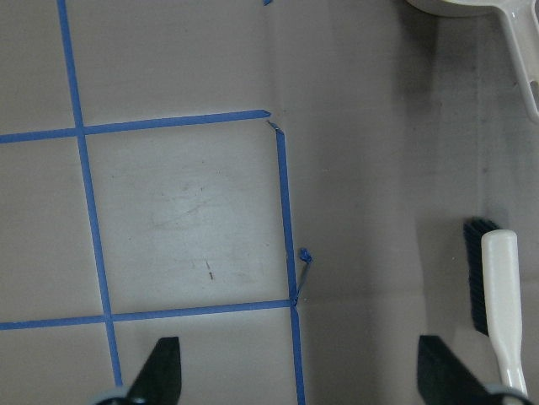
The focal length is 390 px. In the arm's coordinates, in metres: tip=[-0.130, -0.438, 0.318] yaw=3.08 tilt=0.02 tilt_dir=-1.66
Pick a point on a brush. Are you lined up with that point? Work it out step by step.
Brush: pixel (491, 245)
Spot straight below the gripper: (283, 225)
Error right in the image ≈ 0.229 m
Error up in the image ≈ -0.018 m
Image right, in the arm's axes = (cos(yaw), sin(yaw)) = (cos(3.08), sin(3.08)) = (-0.998, 0.062)
Image up, in the arm's axes = (-sin(yaw), cos(yaw)) = (-0.062, -0.998)
Move = error right · image right + error up · image up = 0.229 · (-0.998, 0.062) + (-0.018) · (-0.062, -0.998) = (-0.227, 0.032) m
New position = tip + move = (-0.130, -0.438) + (-0.227, 0.032) = (-0.357, -0.406) m
Distance to move = √((-0.227)² + 0.032²) = 0.229 m
Lined up (within 0.02 m)? 0.229 ≥ 0.02, so no
